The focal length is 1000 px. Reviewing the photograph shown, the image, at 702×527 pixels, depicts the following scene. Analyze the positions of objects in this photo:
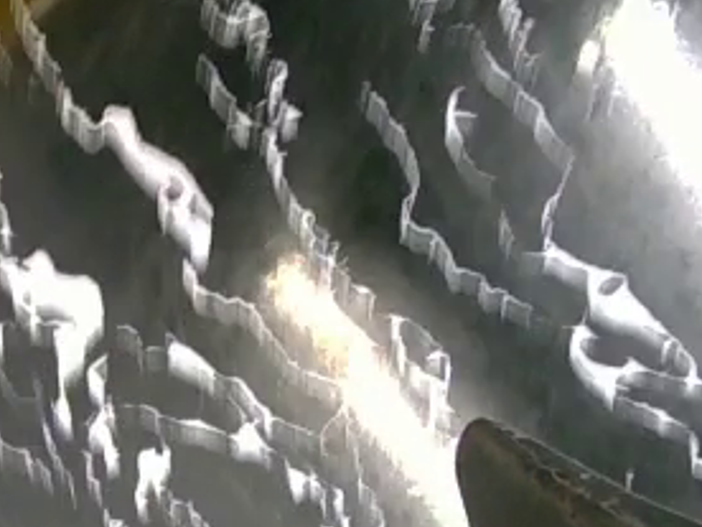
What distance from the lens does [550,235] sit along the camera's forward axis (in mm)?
297

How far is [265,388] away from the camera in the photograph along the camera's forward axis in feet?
1.015

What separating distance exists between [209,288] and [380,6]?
9.7 centimetres

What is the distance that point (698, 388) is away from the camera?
0.989 ft

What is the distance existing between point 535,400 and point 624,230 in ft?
0.182

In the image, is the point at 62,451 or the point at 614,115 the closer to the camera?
the point at 614,115

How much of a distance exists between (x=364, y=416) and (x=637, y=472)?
0.081m

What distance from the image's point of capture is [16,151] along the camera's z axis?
301mm

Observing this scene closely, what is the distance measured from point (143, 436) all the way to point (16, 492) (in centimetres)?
5.1

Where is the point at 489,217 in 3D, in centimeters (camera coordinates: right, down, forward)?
(3.9, -1.3, 29.7)

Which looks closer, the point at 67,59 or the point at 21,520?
the point at 67,59

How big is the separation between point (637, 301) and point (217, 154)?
0.128 metres

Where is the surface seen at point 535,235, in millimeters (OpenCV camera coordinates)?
(52, -8, 297)

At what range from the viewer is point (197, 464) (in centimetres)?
31.5

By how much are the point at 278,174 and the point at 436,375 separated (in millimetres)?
77

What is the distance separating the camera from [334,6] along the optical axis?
0.947 feet

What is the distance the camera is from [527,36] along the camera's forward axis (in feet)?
0.943

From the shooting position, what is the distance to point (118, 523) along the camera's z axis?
1.051ft

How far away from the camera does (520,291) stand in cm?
30.0

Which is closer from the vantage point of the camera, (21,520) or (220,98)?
(220,98)

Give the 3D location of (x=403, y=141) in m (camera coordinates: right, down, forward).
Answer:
(0.014, -0.035, 0.294)
